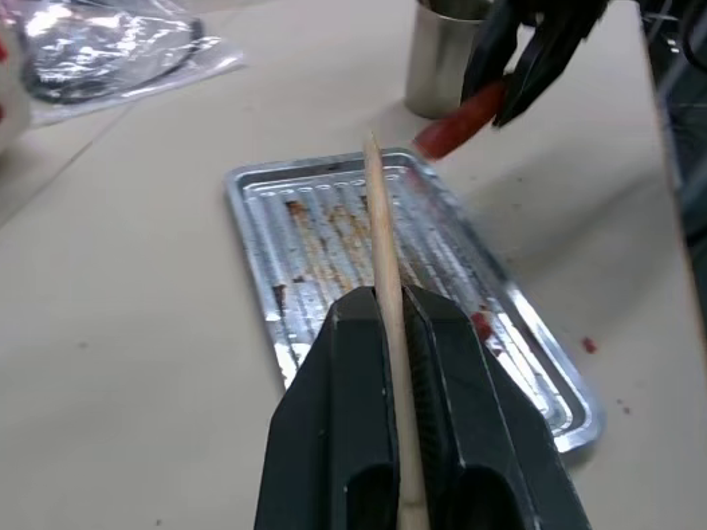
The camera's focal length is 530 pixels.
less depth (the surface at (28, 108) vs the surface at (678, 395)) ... The surface at (678, 395).
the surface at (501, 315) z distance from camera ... 288 mm.
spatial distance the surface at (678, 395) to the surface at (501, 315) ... 98 mm.
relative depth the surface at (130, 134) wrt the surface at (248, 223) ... 56 mm.
